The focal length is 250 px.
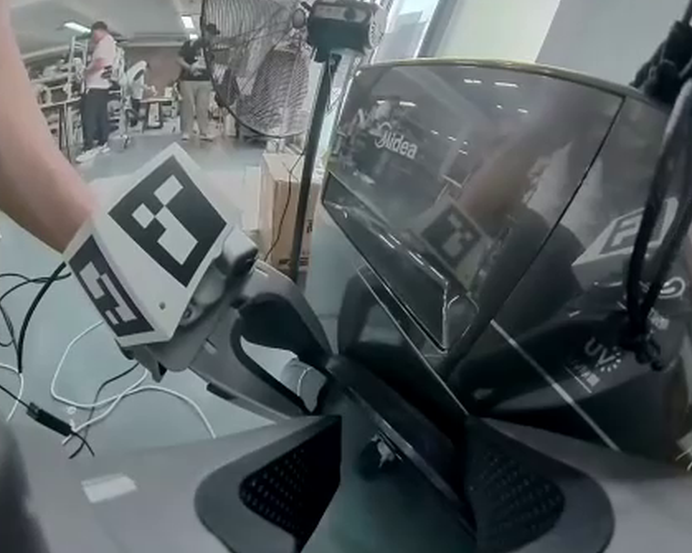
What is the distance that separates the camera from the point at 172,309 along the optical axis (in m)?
0.11

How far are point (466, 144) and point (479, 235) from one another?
37 millimetres

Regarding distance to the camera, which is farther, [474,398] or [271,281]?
[271,281]

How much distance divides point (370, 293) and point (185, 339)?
11.3 cm

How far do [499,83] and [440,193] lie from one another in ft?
0.17

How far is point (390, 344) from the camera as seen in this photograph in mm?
143

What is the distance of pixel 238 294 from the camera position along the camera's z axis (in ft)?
0.57

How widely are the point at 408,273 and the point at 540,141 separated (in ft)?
0.27

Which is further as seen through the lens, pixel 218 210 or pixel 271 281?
pixel 271 281

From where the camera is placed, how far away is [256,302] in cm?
19.1

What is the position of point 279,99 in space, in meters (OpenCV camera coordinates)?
(-0.906, -2.223, 2.887)

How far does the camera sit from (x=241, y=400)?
0.15m

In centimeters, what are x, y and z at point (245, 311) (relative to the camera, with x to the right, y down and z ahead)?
(-7.8, 2.5, 19.0)

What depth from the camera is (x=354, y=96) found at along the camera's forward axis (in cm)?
17.1

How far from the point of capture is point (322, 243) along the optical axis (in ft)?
0.76

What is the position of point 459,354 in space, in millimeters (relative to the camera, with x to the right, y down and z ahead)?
(48, 33, 95)

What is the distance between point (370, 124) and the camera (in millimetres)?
150

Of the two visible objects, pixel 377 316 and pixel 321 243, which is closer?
pixel 377 316

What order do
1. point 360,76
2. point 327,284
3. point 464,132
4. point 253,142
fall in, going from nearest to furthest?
point 464,132, point 360,76, point 327,284, point 253,142

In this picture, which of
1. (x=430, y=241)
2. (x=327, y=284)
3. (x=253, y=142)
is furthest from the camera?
(x=253, y=142)

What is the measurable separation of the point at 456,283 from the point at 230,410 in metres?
0.83

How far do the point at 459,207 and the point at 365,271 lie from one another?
82mm

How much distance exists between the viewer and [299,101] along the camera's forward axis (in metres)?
2.91
